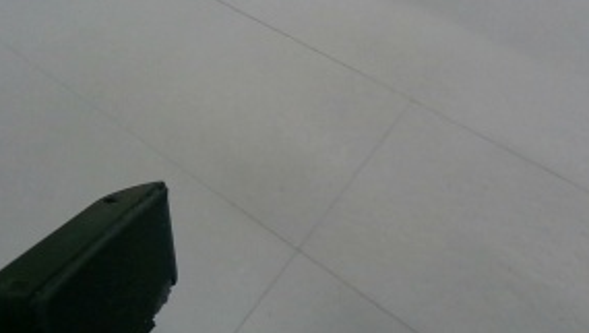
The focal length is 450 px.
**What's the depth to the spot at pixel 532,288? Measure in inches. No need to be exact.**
7 inches

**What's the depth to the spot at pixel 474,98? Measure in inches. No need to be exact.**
8 inches

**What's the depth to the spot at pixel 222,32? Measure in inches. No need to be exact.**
10 inches

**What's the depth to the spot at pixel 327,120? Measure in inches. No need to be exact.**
9 inches

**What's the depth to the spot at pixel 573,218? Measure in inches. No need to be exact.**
7 inches

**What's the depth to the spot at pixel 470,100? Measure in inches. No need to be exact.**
8 inches

